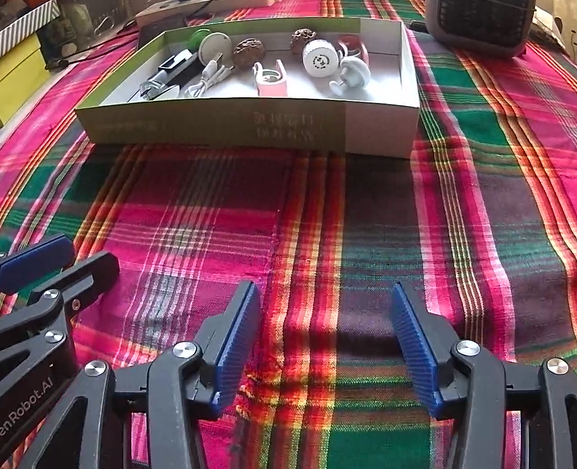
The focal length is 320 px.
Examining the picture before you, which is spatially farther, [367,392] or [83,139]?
[83,139]

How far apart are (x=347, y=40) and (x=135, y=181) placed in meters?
0.203

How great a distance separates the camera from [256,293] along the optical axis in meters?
0.114

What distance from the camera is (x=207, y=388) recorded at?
0.231ft

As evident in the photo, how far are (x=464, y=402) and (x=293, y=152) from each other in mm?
155

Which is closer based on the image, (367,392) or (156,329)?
(367,392)

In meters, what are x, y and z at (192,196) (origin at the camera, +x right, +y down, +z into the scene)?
(-0.054, -0.020, 0.170)

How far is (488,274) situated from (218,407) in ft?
0.397

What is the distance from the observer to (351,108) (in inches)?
5.86

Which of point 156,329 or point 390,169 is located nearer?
point 156,329

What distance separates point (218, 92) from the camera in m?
0.230

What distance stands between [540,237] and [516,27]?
9.35 inches

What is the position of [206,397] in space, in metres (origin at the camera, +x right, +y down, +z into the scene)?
(-0.020, 0.039, 0.067)

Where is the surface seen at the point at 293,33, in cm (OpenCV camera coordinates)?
(0.0, -18.0, 24.5)

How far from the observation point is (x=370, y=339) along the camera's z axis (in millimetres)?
116

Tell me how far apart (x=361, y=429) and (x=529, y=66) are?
0.371 metres

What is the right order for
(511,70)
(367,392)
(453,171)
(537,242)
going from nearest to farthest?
(367,392), (537,242), (453,171), (511,70)

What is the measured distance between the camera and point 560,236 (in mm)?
124

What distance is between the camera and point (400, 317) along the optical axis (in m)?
0.101

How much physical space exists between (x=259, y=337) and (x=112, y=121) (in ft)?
0.578

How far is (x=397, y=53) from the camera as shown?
0.238m

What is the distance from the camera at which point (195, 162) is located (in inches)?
7.34

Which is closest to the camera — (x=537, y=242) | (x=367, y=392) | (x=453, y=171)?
(x=367, y=392)
